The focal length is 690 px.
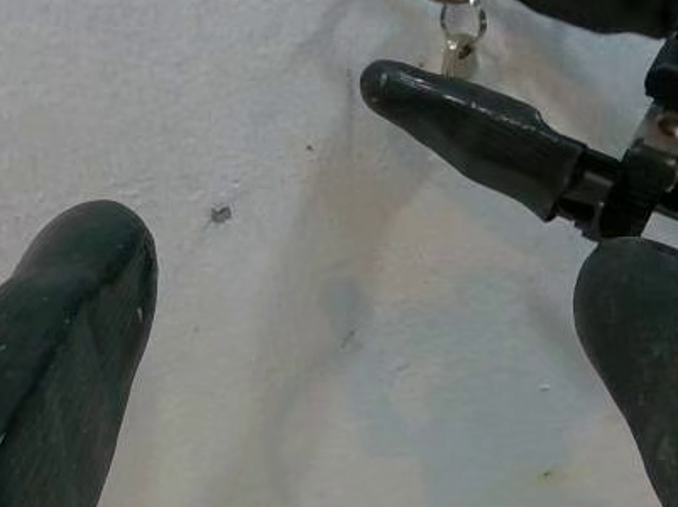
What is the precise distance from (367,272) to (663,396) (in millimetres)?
221

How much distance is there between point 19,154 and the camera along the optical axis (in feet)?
0.820

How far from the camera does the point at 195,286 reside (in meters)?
0.289

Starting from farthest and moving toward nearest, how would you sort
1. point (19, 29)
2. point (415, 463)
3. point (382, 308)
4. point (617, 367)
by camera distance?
point (415, 463) > point (382, 308) > point (19, 29) > point (617, 367)

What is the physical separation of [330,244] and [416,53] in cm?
8.6

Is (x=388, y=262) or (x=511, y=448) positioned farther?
(x=511, y=448)

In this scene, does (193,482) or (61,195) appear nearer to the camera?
(61,195)

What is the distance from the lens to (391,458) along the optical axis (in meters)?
0.353

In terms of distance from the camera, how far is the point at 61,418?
0.069 metres

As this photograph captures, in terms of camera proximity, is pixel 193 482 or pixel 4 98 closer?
pixel 4 98

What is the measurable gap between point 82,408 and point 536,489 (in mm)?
353

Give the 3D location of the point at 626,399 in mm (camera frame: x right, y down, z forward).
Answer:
(38, 19, 91)

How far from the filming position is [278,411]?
327 millimetres

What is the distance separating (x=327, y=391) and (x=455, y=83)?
18.5cm

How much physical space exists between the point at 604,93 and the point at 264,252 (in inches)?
6.10

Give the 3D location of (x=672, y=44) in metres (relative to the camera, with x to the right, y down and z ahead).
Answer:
(0.082, -0.052, 0.168)

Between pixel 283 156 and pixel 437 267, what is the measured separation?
8.8cm

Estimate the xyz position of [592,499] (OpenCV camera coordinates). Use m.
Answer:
(0.141, 0.137, 0.392)

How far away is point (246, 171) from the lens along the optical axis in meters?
0.270

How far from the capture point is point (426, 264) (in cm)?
30.6

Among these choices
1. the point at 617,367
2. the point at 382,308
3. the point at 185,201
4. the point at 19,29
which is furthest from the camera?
the point at 382,308

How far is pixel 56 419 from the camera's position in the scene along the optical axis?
6.7cm

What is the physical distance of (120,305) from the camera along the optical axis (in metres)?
0.087
